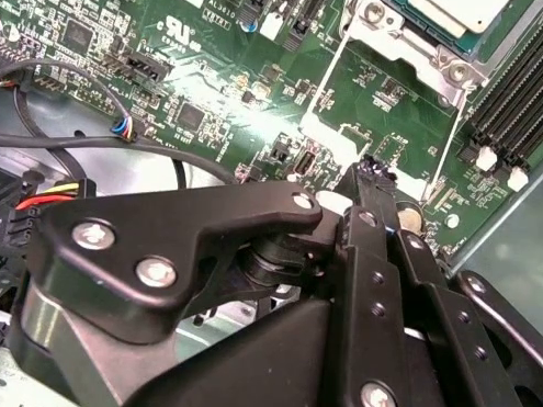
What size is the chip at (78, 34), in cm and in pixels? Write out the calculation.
Actual span ≈ 1.3 cm
Endpoints: (71, 50), (83, 25)
Span in pixels = √((83 − 71)² + (50 − 25)²) = 28 px
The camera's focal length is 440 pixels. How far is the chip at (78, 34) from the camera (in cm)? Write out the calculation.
Depth = focal length × actual span ÷ span in pixels = 440 × 1.3 ÷ 28 = 20.4 cm
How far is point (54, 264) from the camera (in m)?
0.064
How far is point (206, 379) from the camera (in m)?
0.061
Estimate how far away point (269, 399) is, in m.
0.063
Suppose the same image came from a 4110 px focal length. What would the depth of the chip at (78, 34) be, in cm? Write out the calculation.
Depth = focal length × actual span ÷ span in pixels = 4110 × 1.3 ÷ 28 = 190.8 cm
